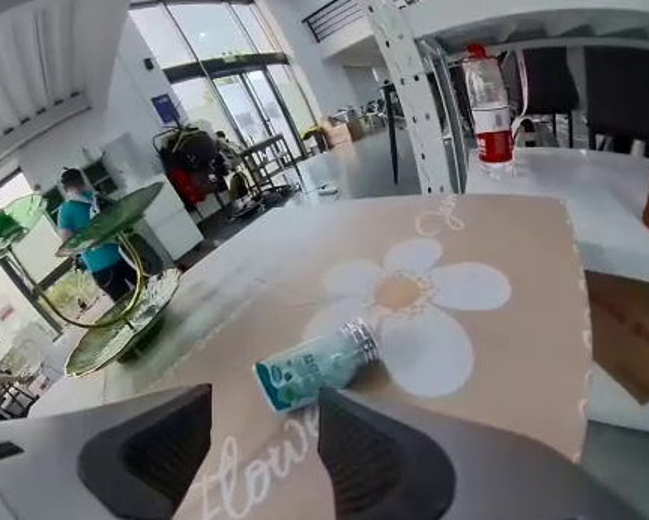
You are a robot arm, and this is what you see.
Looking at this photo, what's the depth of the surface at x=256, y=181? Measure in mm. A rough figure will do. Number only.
3476

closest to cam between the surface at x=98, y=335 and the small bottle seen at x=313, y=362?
small bottle seen at x=313, y=362

